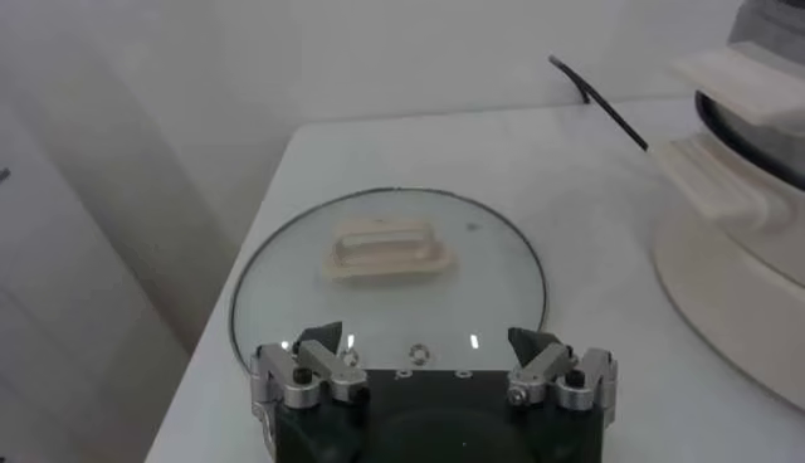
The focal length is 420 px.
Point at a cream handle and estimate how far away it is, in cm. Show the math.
Pixel: (385, 248)
Endpoints: (331, 250), (443, 242)
Size in the image = sqrt((443 - 331)^2 + (250 - 242)^2) = 112 px
Real size ≈ 9.4 cm
Distance = focal length * real size / size in the image = 420 * 9.4 / 112 = 35.2 cm
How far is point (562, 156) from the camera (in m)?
0.507
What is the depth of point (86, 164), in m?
0.659
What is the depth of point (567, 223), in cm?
41.4
